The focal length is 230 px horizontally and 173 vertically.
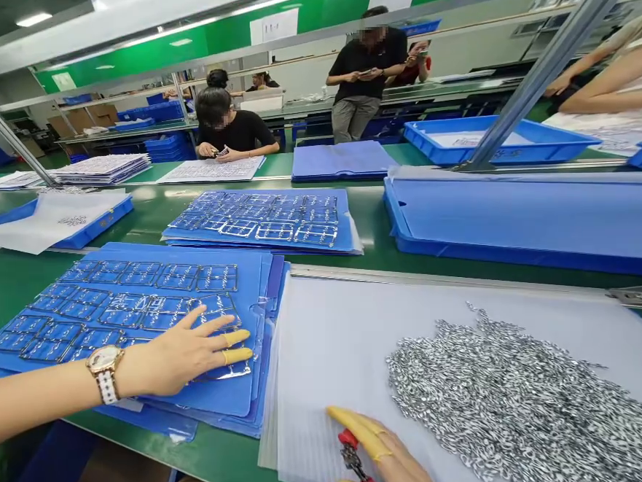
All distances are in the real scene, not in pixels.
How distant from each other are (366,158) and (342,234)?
0.647 m

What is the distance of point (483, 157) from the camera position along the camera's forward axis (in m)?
1.048

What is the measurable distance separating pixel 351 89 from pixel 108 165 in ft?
6.961

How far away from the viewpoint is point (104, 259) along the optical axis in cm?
41.9

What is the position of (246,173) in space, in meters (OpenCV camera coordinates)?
(-0.314, -0.409, 1.002)

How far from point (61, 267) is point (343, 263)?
3.113 feet

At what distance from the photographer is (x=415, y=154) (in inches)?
55.01

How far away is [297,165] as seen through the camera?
106.6 centimetres

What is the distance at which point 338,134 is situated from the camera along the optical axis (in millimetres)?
2468

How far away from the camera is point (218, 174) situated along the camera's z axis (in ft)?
3.295

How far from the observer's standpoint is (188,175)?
39.79 inches

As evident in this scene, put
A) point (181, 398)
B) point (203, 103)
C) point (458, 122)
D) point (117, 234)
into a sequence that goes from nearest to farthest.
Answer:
point (181, 398), point (117, 234), point (203, 103), point (458, 122)

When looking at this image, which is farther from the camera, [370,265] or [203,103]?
[203,103]

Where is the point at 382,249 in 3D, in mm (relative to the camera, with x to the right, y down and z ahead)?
(146, 31, 752)

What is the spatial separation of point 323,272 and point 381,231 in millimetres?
328

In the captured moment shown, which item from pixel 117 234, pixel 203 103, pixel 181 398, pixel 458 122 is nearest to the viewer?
pixel 181 398

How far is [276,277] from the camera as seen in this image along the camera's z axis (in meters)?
0.488

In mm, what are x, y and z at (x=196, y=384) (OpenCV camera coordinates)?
(-156, 263, 274)

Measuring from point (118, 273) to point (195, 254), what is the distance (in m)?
0.192

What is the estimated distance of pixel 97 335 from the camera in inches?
10.84

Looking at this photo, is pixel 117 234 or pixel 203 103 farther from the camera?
pixel 203 103

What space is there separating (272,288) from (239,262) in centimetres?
10.3
